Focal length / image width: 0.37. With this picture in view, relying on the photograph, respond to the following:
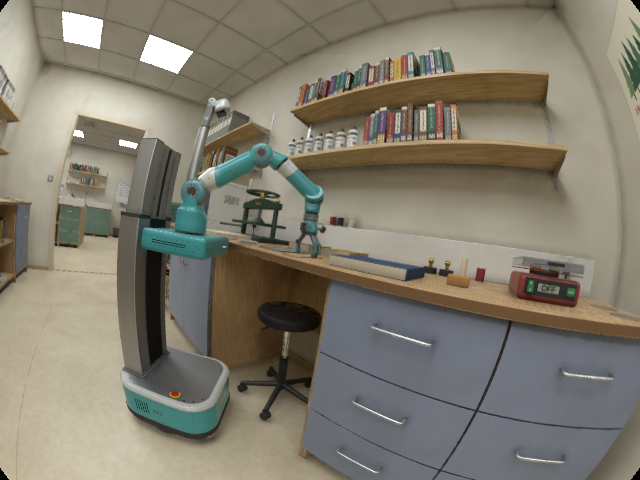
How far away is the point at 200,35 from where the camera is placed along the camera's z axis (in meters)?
1.531

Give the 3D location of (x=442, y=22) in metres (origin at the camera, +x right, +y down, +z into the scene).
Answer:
(0.893, -1.585, 1.034)

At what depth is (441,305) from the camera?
0.469 meters

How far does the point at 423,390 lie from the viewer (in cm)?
47.2

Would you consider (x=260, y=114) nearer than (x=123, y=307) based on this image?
No

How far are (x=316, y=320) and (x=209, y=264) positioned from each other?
660 millimetres

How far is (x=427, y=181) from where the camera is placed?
3.773 feet

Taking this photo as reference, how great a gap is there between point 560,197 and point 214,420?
1826mm

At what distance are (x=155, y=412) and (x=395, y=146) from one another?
1593 mm

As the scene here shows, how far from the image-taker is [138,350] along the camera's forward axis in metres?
0.687

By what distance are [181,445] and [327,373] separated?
2.457ft

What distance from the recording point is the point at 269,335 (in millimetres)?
1559

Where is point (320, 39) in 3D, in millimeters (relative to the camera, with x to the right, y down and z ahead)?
(5, -1879, 1662)

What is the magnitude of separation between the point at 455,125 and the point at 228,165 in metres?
0.989

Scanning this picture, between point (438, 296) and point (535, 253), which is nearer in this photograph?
point (438, 296)

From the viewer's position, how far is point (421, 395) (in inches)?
18.63

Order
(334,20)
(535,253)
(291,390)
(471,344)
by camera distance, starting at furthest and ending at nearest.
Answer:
(334,20) > (291,390) > (535,253) > (471,344)

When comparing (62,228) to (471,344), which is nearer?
(471,344)

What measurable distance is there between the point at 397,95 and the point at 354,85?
282mm

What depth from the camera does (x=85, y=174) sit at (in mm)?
4617

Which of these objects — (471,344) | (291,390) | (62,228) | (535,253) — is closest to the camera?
(471,344)

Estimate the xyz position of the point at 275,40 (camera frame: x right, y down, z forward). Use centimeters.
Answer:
(-43.4, -194.5, 170.5)

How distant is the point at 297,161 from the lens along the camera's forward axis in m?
1.535
